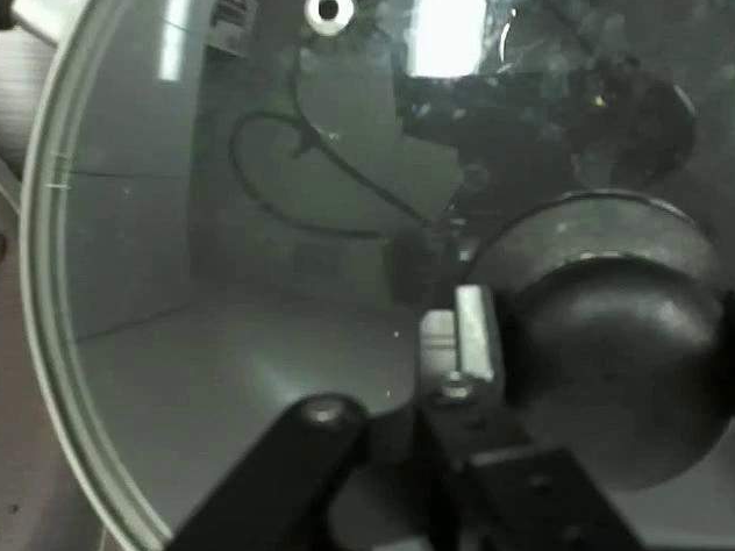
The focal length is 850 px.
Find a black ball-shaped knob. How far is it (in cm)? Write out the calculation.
Pixel: (620, 409)
Opposite edges: (613, 256), (625, 489)
Span in the image = √((625 - 613)² + (489 - 256)²) = 233 px
Actual span ≈ 4.4 cm
Distance from the camera = focal length × actual span / span in the image = 850 × 4.4 / 233 = 16.1 cm
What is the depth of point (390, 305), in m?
0.212
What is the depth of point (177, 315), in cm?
21.2
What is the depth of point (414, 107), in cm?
19.8
